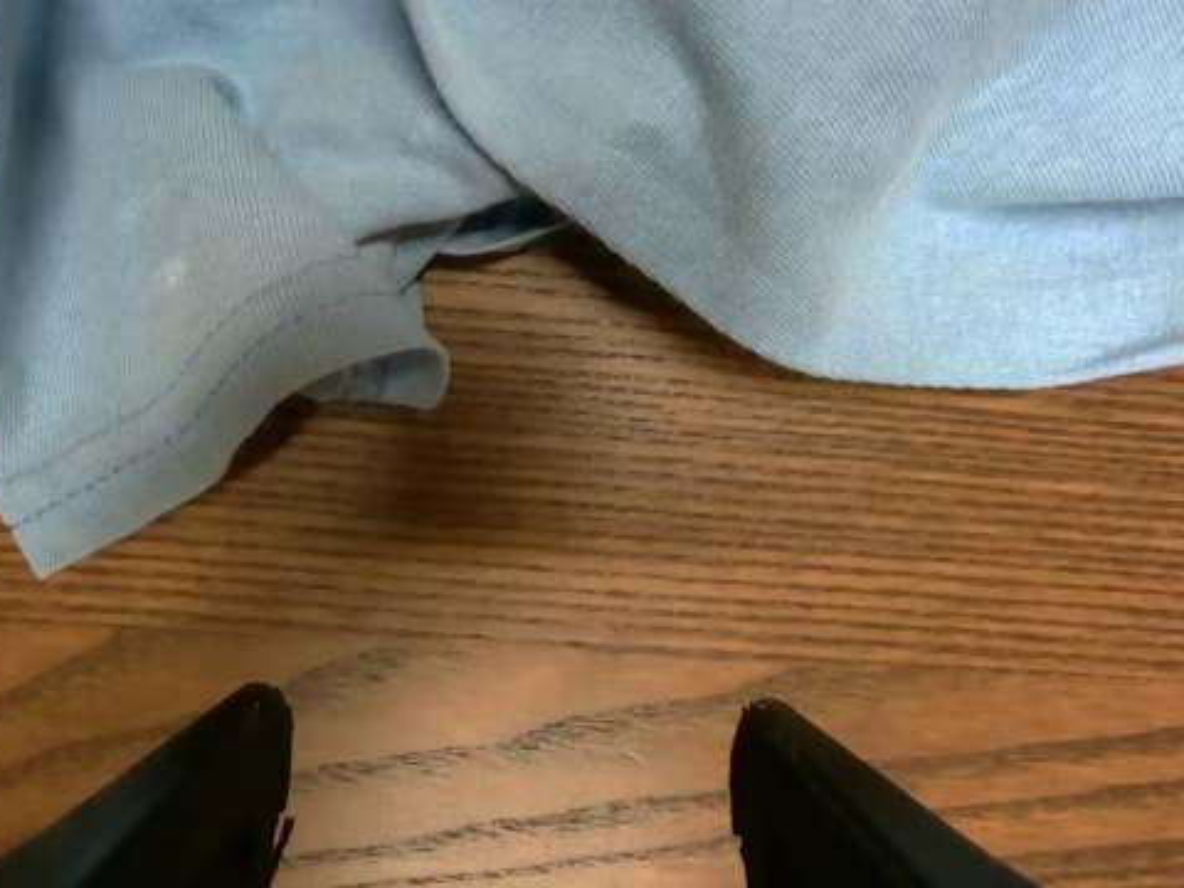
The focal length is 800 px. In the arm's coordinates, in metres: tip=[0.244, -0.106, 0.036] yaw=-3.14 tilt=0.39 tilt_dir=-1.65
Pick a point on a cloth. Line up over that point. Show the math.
Cloth: pixel (955, 193)
Going straight down, the gripper lands at: (504, 619)
Error right in the image ≈ 0.072 m
Error up in the image ≈ 0.073 m
Image right, in the arm's axes = (cos(yaw), sin(yaw)) = (cos(-3.14), sin(-3.14)) = (-1.000, -0.002)
Image up, in the arm's axes = (-sin(yaw), cos(yaw)) = (0.002, -1.000)
Move = error right × image right + error up × image up = 0.072 × (-1.000, -0.002) + 0.073 × (0.002, -1.000) = (-0.072, -0.073) m
Goal = tip + move = (0.244, -0.106) + (-0.072, -0.073) = (0.172, -0.179) m
Length of the move = √((-0.072)² + (-0.073)²) = 0.103 m
Already lined up (within 0.02 m)? 0.103 ≥ 0.02, so no
